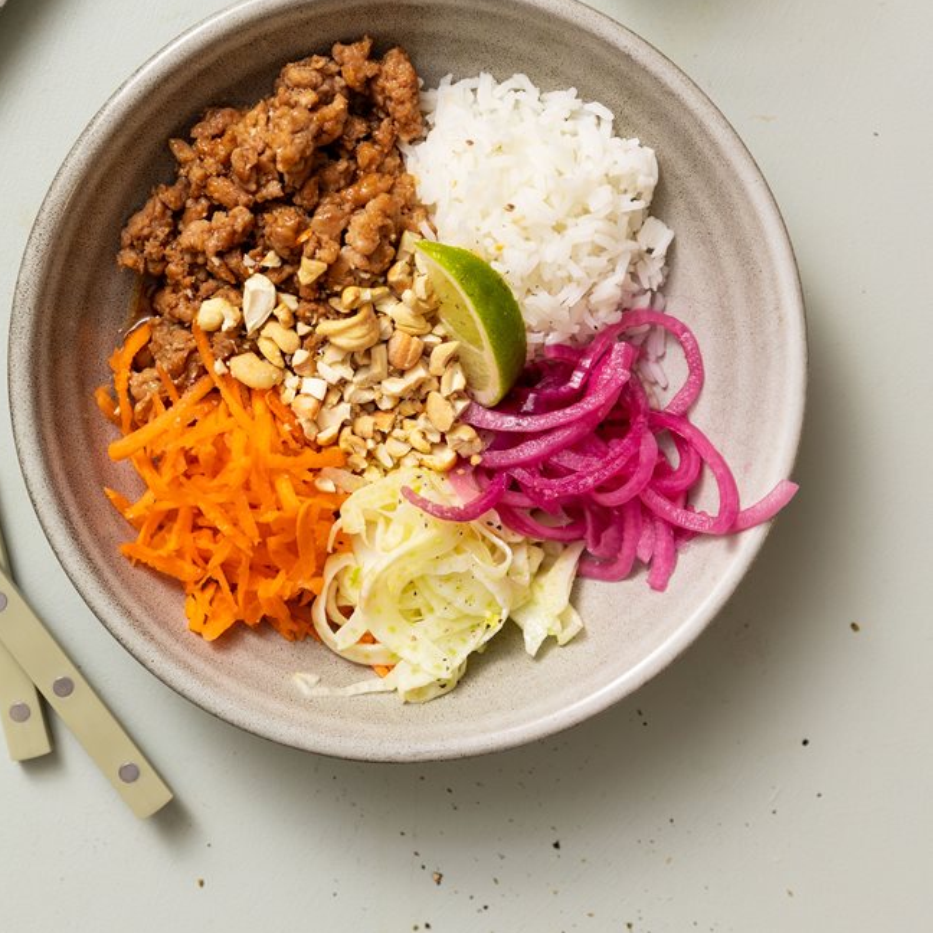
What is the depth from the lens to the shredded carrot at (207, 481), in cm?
67.5
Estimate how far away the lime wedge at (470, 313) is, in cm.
66.6
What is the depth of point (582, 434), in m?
0.689
